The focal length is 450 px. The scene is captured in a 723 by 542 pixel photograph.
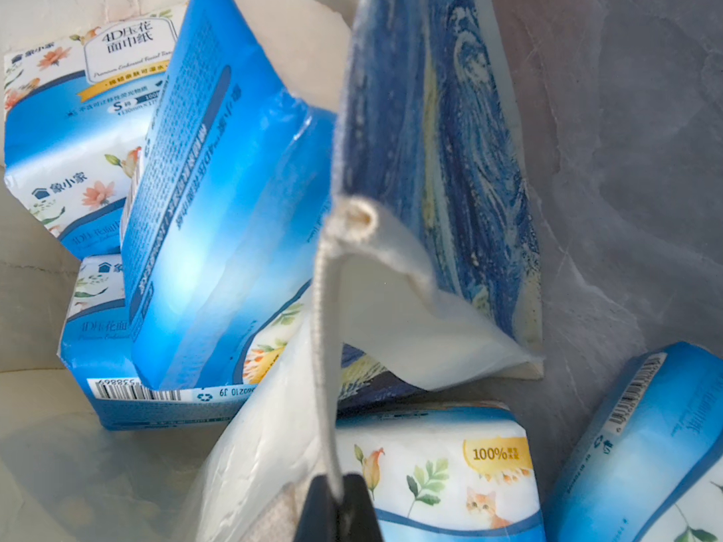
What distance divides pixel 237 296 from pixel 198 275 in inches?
0.65

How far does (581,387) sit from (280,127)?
282 mm

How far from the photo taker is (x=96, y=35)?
0.697 ft

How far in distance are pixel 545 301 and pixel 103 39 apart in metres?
0.32

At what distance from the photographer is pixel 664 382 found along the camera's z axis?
0.758 ft

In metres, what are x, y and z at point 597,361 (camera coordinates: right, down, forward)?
(0.160, 0.057, 0.318)

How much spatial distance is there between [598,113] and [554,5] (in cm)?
10.7

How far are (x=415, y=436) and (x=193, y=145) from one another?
17.8 cm

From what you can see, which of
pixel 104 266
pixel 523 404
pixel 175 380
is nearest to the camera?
pixel 175 380

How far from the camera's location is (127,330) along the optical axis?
216 mm

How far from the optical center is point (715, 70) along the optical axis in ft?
1.14

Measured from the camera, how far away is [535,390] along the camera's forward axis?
32.1 cm

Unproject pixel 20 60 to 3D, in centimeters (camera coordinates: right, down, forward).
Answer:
(-17.3, -9.9, 21.2)

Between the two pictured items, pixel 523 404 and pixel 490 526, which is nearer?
pixel 490 526

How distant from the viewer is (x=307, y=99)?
117 millimetres

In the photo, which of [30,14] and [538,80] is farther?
[538,80]

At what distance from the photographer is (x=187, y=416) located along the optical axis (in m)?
0.25

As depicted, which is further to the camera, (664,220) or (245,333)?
(664,220)

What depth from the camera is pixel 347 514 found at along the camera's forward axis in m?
0.08

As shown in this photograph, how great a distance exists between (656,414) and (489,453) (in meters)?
0.08

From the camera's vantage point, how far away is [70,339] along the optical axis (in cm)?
22.2

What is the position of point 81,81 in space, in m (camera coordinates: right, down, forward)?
(-0.135, -0.085, 0.203)

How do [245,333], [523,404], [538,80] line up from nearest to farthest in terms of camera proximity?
[245,333], [523,404], [538,80]
